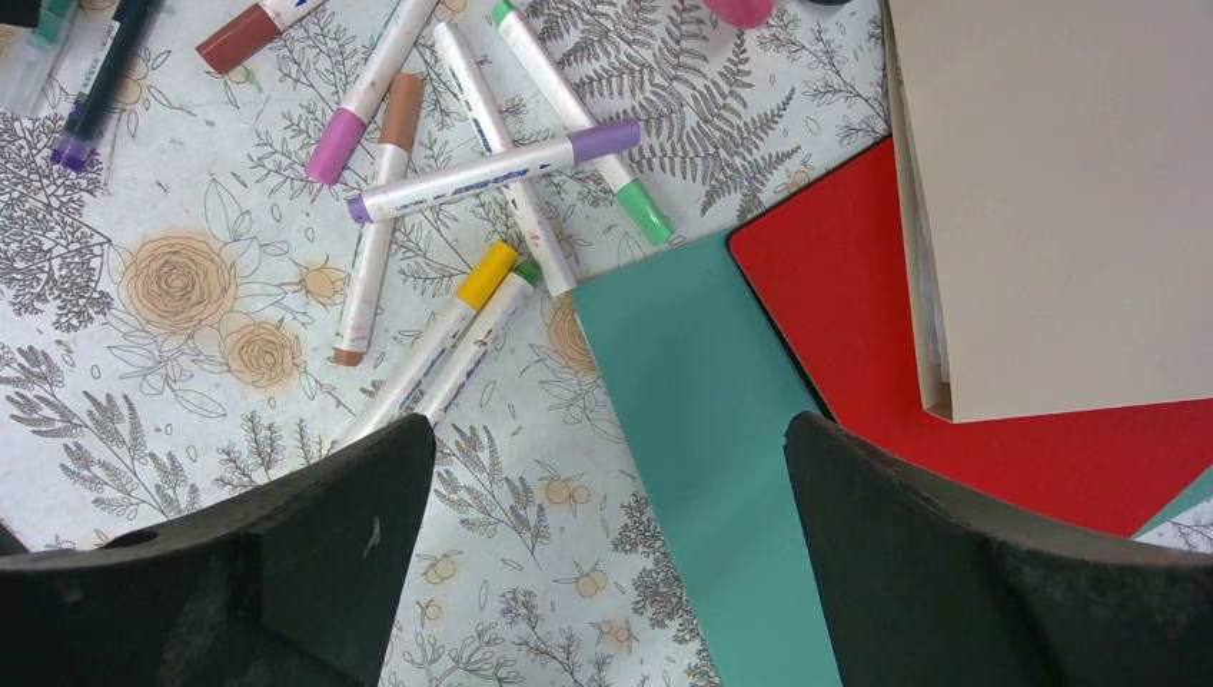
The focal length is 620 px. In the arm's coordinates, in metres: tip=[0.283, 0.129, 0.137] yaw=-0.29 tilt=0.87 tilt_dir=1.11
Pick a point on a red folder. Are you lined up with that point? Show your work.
Red folder: at (1093, 468)
Spot straight below the gripper: (553, 384)
Offset right in the picture: about 0.268 m
Offset up in the picture: about -0.047 m
Picture right, in the arm's axes = (cos(yaw), sin(yaw)) = (cos(-0.29), sin(-0.29)) = (0.958, -0.286)
Picture up, in the arm's axes = (-sin(yaw), cos(yaw)) = (0.286, 0.958)
Move = offset right * picture right + offset up * picture up = 0.268 * (0.958, -0.286) + (-0.047) * (0.286, 0.958) = (0.243, -0.122) m
Target = tip + move = (0.283, 0.129) + (0.243, -0.122) = (0.526, 0.007) m
Length of the move = sqrt(0.243^2 + (-0.122)^2) = 0.272 m
Lined up (within 0.02 m)? 0.272 >= 0.02, so no
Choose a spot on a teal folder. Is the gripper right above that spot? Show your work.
Teal folder: at (705, 385)
Spot straight below the gripper: (553, 384)
Offset right in the picture: about 0.071 m
Offset up in the picture: about -0.003 m
Picture right, in the arm's axes = (cos(yaw), sin(yaw)) = (cos(-0.29), sin(-0.29)) = (0.958, -0.286)
Picture up, in the arm's axes = (-sin(yaw), cos(yaw)) = (0.286, 0.958)
Move = offset right * picture right + offset up * picture up = 0.071 * (0.958, -0.286) + (-0.003) * (0.286, 0.958) = (0.067, -0.023) m
Target = tip + move = (0.283, 0.129) + (0.067, -0.023) = (0.350, 0.106) m
Length of the move = sqrt(0.067^2 + (-0.023)^2) = 0.071 m
Lined up (within 0.02 m)? 0.071 >= 0.02, so no
